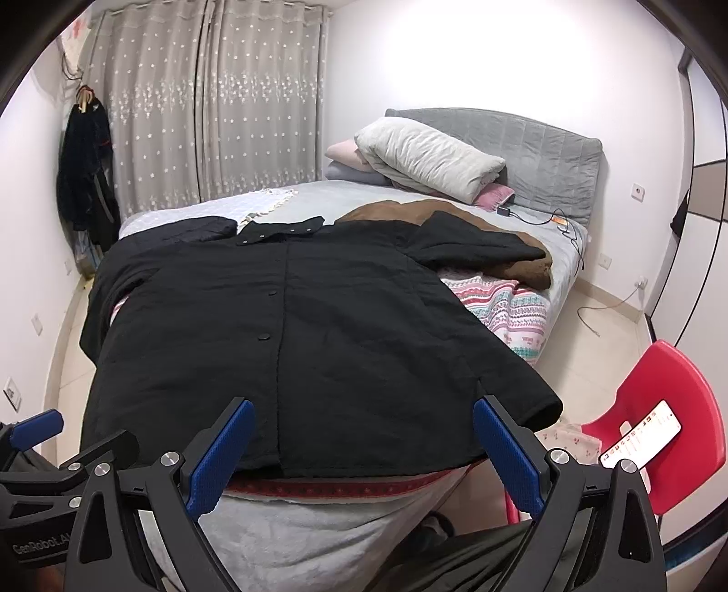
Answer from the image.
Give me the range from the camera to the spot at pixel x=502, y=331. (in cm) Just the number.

38.2

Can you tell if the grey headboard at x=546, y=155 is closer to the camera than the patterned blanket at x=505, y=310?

no

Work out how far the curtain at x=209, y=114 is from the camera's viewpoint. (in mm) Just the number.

1533

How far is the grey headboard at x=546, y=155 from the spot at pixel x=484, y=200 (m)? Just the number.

0.584

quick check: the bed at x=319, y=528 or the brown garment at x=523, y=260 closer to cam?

bed

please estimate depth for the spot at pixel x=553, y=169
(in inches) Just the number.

47.8

